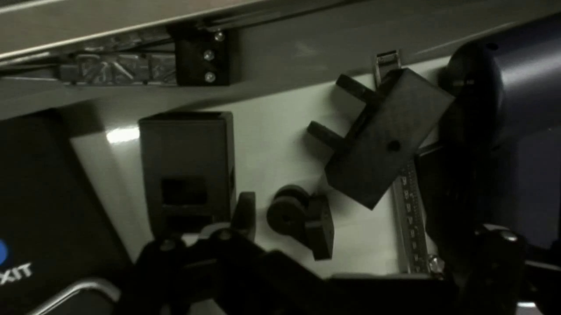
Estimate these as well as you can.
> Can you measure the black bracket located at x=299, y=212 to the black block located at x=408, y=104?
Around 8.8 cm.
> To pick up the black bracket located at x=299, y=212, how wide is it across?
Around 4.7 cm.
